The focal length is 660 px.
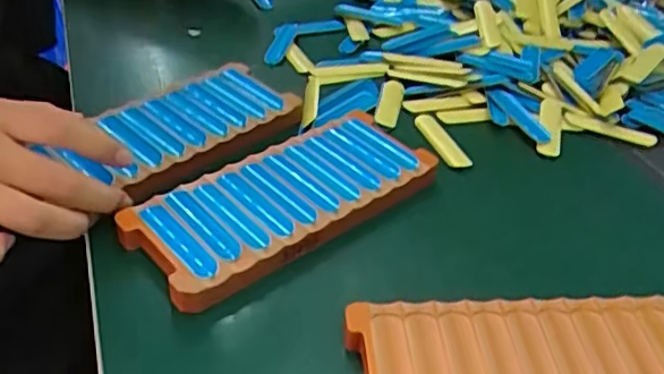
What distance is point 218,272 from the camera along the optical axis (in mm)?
321

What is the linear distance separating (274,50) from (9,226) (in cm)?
29.0

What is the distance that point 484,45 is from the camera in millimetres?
550

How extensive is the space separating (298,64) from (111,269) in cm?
27.4

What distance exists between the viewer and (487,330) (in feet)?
0.995

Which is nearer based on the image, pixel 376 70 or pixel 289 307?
pixel 289 307

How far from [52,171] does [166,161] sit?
2.99 inches

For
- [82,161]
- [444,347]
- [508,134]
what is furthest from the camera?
[508,134]

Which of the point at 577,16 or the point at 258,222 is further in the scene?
the point at 577,16

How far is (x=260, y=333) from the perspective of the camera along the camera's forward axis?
0.344m

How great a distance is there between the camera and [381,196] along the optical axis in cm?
38.2

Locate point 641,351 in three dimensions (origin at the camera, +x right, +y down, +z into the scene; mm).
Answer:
(138, 74, 297)

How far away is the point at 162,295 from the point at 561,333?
19.0 centimetres

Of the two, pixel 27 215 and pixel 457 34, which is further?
pixel 457 34

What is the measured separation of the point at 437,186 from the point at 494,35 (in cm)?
20.6

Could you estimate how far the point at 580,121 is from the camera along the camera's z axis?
1.550 feet

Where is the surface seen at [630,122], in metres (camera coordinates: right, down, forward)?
(0.216, -0.046, 0.481)

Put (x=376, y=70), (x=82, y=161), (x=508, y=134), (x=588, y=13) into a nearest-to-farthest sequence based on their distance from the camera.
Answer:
(x=82, y=161) < (x=508, y=134) < (x=376, y=70) < (x=588, y=13)

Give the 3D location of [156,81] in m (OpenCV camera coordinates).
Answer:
(-0.137, -0.083, 0.521)

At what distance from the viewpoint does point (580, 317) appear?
31.3cm

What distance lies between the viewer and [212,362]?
338mm

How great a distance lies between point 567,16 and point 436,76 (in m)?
0.178

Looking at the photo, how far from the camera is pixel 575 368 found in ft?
0.946
